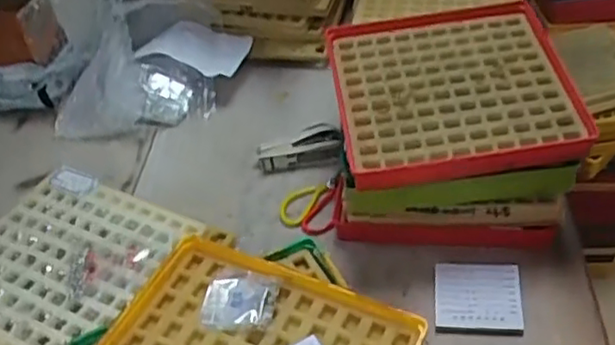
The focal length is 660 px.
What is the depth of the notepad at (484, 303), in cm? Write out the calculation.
Edge pixels: (434, 298), (522, 298)
Real span: about 10.0 cm
Apparent span = 522 - 434 = 88 px
Distance from the camera = focal length * real span / apparent span = 660 * 10.0 / 88 = 75.0 cm
